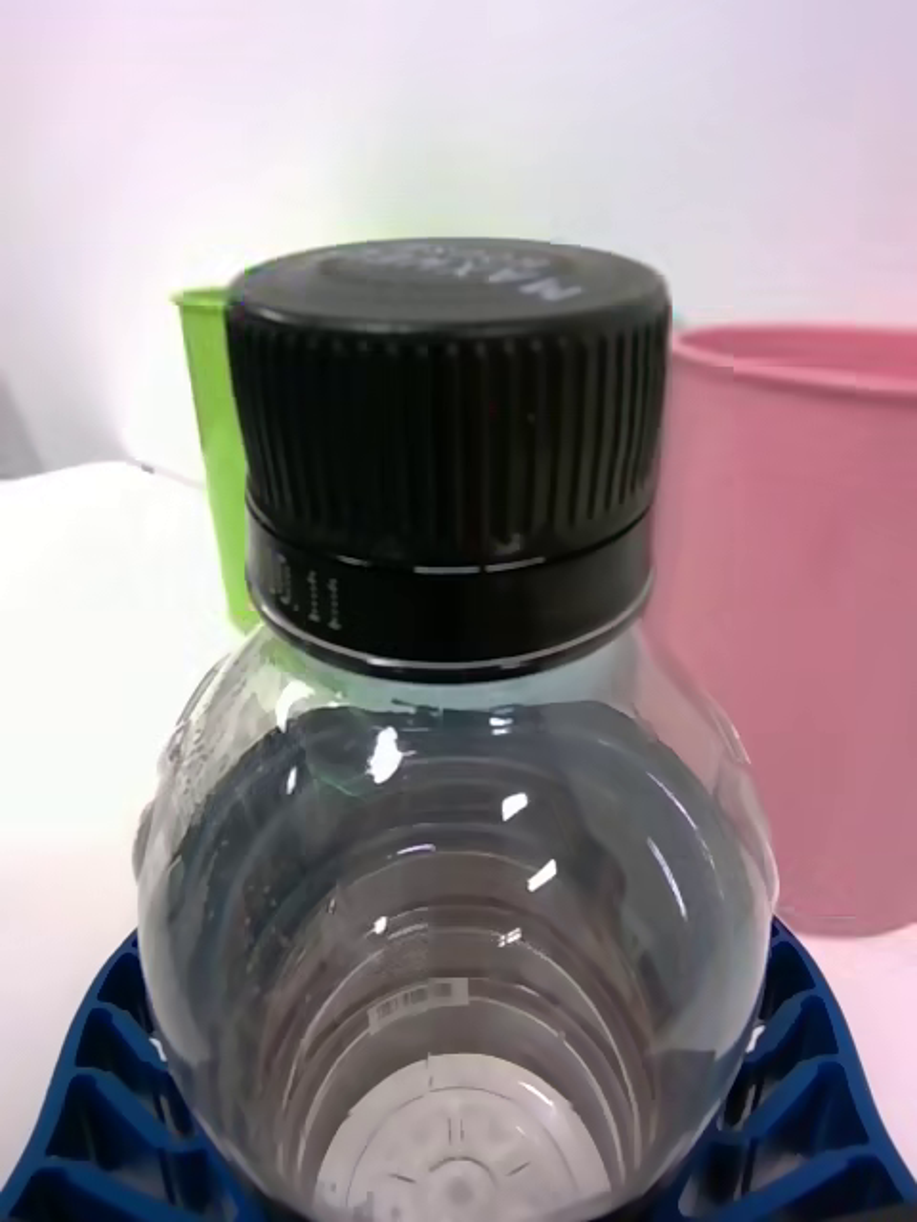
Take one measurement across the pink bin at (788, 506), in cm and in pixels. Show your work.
Physical size ≈ 25.3 cm
Edge pixels: (783, 327), (783, 913)
Size in the image = 913 − 327 = 586 px
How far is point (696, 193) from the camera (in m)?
0.382
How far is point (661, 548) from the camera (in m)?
0.303
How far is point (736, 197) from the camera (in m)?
0.371
